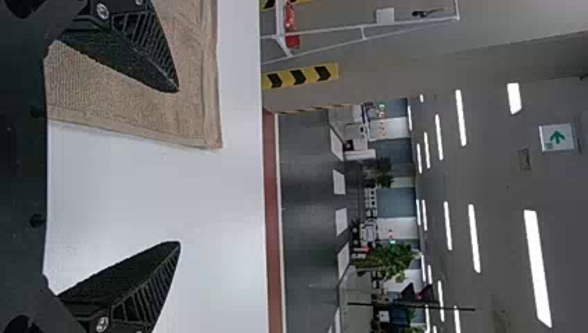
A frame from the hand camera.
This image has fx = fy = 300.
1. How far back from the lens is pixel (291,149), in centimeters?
~380.2 cm
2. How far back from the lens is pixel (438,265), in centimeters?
~968.4 cm
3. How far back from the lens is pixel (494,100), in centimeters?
~433.7 cm
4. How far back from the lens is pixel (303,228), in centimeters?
~404.7 cm
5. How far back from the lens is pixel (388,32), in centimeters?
~211.9 cm
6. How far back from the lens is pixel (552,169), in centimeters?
~298.9 cm
